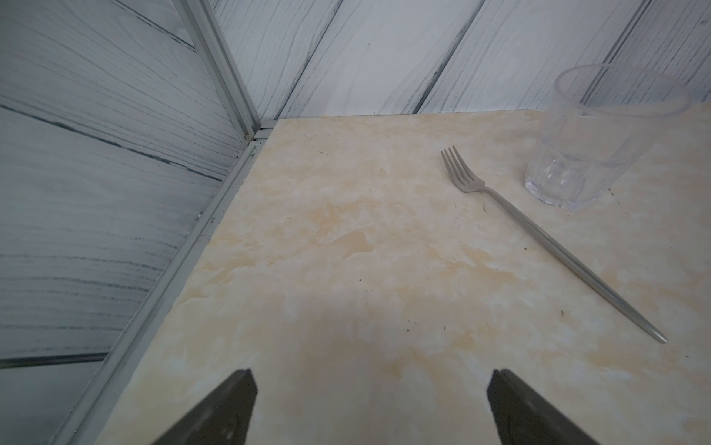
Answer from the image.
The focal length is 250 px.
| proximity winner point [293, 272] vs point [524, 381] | Point [524, 381] |
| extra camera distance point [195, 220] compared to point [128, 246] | 8 cm |
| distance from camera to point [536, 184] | 24 cm |
